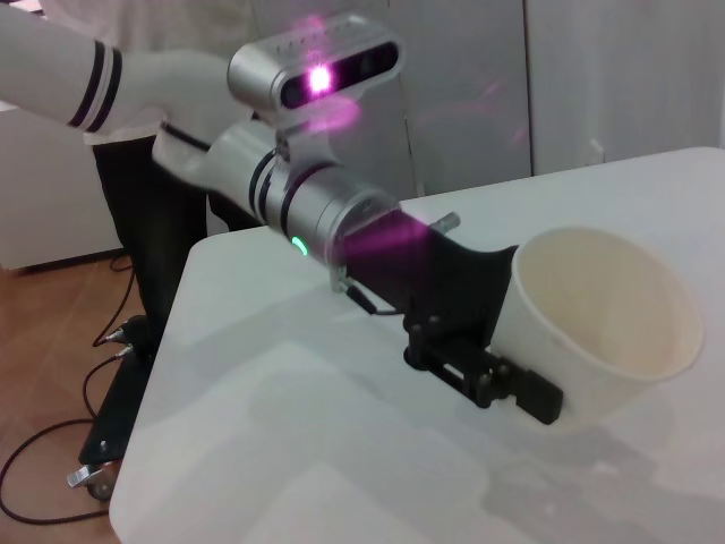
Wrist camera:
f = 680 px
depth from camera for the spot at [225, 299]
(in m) 0.649 meters
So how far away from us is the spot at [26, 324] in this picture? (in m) 2.238 meters
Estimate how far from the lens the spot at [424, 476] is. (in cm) 43.2 centimeters
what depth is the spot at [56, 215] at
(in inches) 95.0 inches
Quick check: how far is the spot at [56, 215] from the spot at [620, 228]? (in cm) 220.6 centimeters
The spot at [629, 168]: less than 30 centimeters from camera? no
